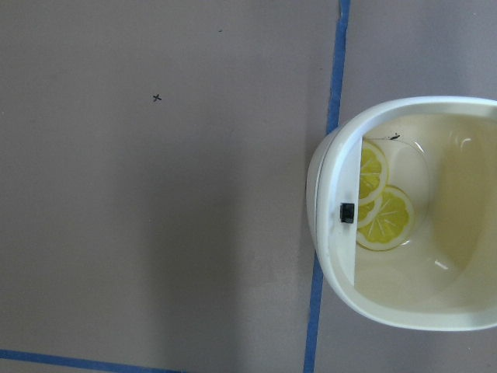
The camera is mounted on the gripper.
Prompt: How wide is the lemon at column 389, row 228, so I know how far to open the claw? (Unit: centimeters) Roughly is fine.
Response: About 4 centimeters across.

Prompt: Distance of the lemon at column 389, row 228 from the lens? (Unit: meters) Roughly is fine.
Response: The lemon at column 389, row 228 sits about 0.34 meters away.

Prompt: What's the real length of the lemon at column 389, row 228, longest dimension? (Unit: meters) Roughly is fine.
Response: close to 0.06 meters

